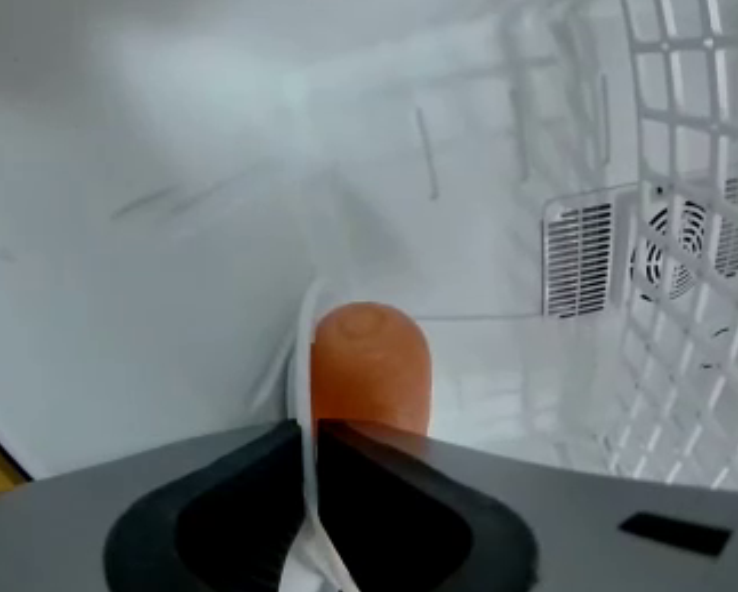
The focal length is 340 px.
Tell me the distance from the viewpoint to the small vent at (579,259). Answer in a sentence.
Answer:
Looking through the camera, the small vent at (579,259) is about 0.238 metres away.
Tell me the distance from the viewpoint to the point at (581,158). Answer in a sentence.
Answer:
Looking through the camera, the point at (581,158) is about 0.200 metres away.
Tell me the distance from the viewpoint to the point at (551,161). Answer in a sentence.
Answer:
Looking through the camera, the point at (551,161) is about 0.203 metres away.
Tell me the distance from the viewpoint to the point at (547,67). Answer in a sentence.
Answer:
Looking through the camera, the point at (547,67) is about 0.171 metres away.
